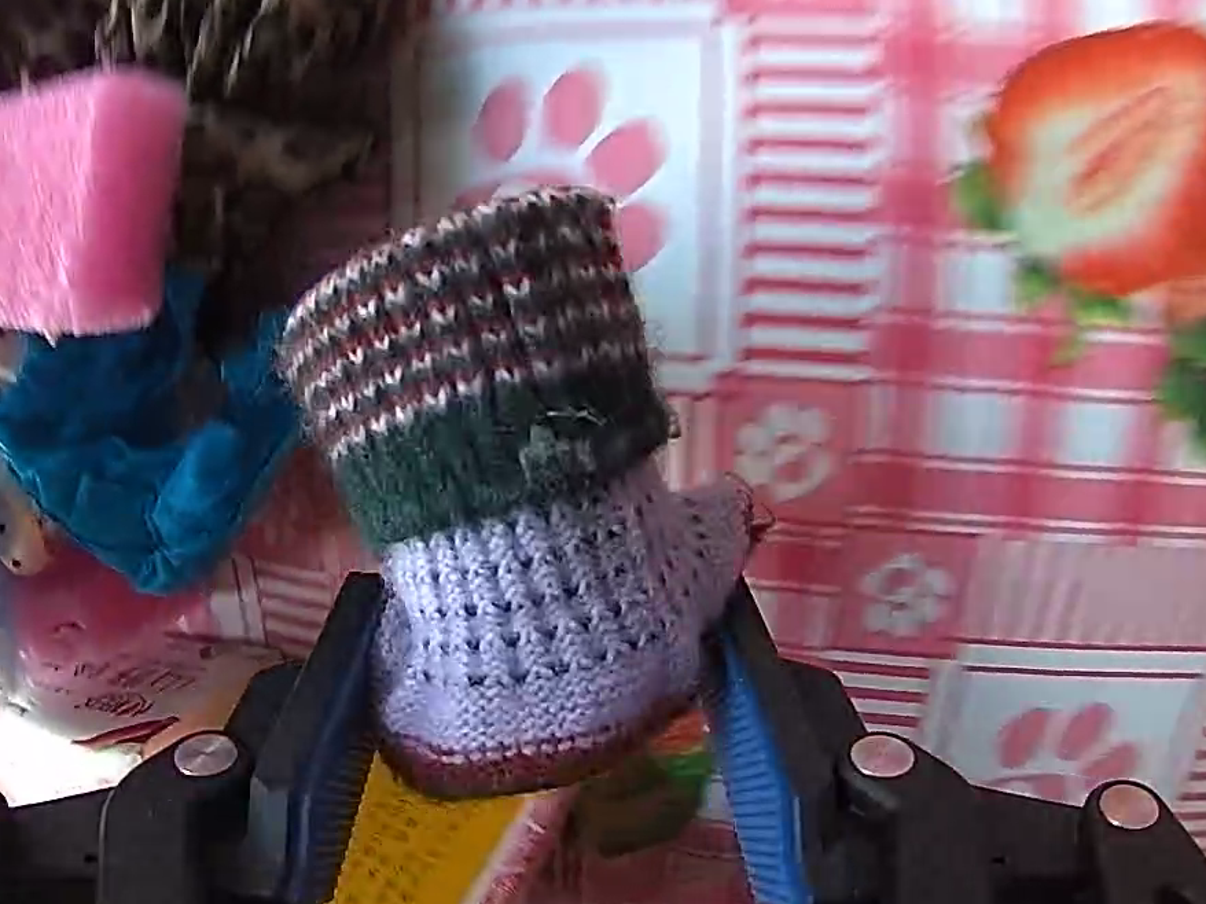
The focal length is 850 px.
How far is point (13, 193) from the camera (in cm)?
9.9
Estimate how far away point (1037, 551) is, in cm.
12.8
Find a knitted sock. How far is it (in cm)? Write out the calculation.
Position in the image: (470, 370)
Edges: (457, 214), (603, 764)
Size in pixels = sqrt((603 - 457)**2 + (764 - 214)**2) = 569 px
Physical size ~ 6.6 cm
Depth = focal length * physical size / size in pixels = 850 * 6.6 / 569 = 9.9 cm
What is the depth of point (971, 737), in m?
0.138
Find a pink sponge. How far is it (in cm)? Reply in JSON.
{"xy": [36, 208], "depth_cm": 9.7}
